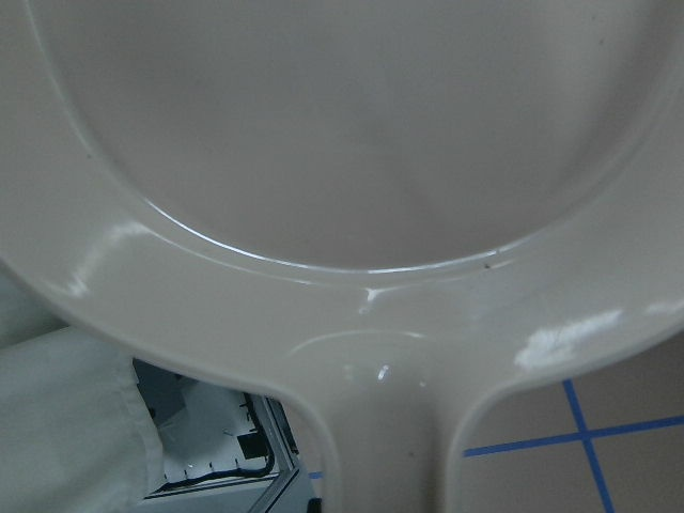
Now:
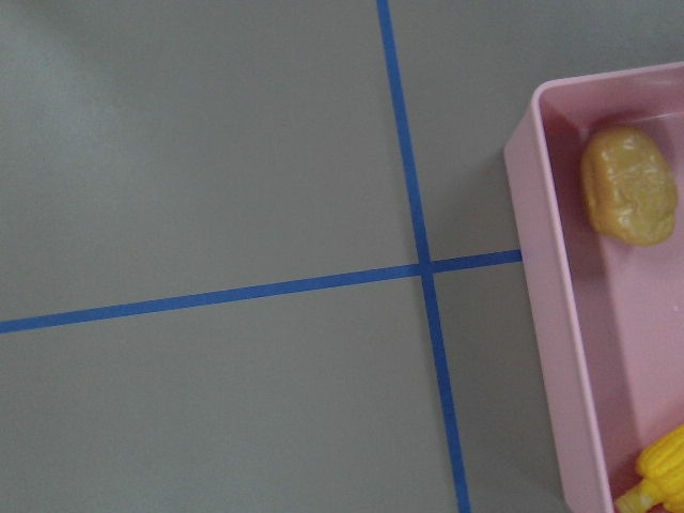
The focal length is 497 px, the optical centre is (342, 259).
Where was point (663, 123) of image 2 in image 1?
out of view
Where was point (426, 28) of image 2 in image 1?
out of view
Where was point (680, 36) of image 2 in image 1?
out of view
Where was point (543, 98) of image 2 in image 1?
out of view
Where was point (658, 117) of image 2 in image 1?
out of view
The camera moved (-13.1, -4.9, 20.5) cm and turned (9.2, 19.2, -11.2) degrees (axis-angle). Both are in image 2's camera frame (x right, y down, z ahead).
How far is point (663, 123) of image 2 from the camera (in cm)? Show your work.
In image 1: out of view, so can't triangulate
Depth by eye ≈ 40.7 cm
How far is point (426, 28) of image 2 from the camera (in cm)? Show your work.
In image 1: out of view, so can't triangulate
Depth by eye ≈ 42.8 cm
